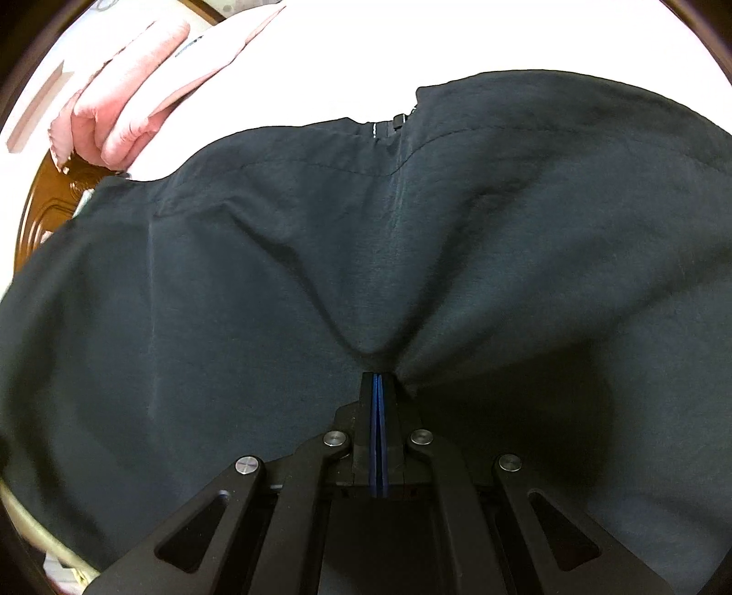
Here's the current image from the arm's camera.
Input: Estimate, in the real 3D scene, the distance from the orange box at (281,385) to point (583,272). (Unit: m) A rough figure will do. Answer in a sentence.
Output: I'd need a view that shows the orange box, and this one doesn't.
Input: Any dark navy zip-front garment in view? Yes or no?
Output: yes
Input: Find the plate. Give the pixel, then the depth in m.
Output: This photo doesn't show any plate.
